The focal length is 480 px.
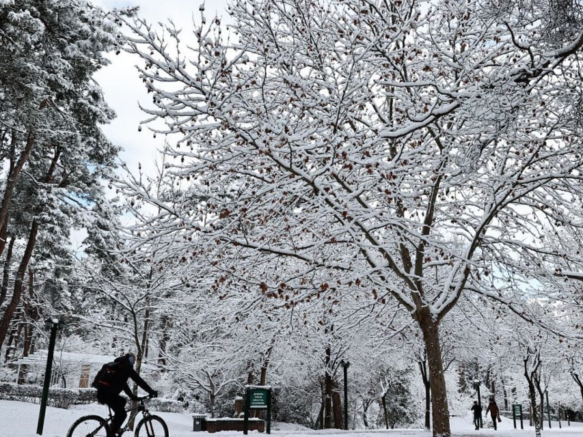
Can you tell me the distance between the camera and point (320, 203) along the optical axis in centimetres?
868

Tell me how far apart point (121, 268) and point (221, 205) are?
1435cm

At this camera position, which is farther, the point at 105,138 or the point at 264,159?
the point at 105,138

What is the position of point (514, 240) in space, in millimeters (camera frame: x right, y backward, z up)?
(4618, -9541, -446)

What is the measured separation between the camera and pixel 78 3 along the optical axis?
17056 millimetres

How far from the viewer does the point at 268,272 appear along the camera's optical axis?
34.4 feet

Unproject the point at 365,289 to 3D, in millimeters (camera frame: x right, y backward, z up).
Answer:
(1744, -11149, -1655)

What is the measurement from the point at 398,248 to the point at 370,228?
229 cm

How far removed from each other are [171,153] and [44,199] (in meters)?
14.6

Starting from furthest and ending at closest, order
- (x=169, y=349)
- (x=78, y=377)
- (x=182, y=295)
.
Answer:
(x=78, y=377) → (x=169, y=349) → (x=182, y=295)

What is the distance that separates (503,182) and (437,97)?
6.48ft

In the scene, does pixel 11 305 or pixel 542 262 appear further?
pixel 11 305

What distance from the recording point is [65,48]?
55.6 feet

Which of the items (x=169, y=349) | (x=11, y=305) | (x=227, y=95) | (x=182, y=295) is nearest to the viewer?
(x=227, y=95)

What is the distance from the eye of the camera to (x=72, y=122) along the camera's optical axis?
1853cm

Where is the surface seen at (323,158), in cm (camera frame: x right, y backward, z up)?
(54, -788, 99)

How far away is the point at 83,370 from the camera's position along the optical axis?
162 feet

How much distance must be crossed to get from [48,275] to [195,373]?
9185mm

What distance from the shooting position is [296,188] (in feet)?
28.0

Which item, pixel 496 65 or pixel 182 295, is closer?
pixel 496 65

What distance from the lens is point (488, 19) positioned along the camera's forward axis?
8.48 metres

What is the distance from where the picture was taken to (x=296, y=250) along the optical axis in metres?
8.80

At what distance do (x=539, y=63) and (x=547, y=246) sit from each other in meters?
5.54
